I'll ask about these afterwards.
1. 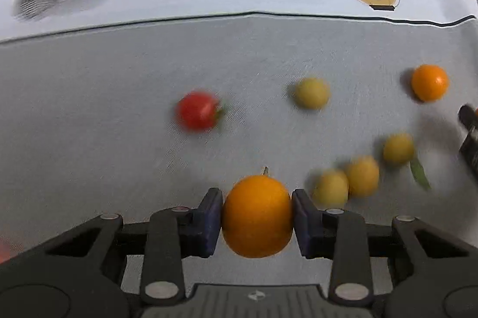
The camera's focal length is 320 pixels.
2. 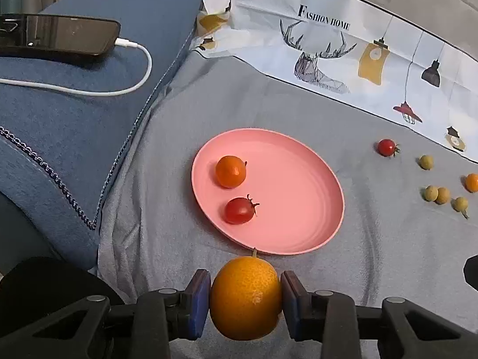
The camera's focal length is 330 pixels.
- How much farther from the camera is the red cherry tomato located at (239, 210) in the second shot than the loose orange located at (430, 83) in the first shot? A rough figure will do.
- 3 inches
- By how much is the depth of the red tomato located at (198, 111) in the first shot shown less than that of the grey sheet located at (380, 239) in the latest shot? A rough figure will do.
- 8 inches
